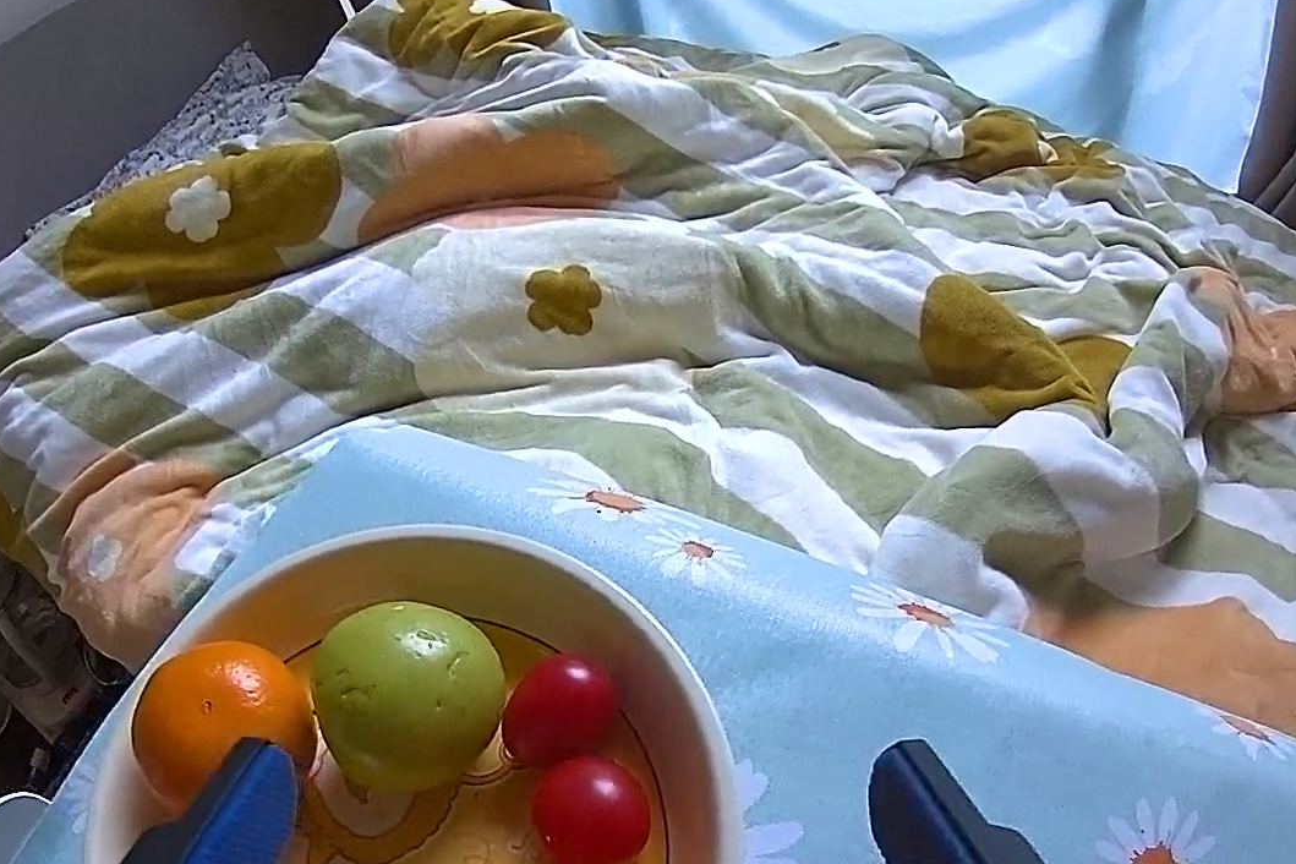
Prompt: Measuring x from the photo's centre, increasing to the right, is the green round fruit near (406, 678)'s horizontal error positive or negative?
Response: negative

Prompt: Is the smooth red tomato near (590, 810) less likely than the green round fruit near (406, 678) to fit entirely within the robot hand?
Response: no

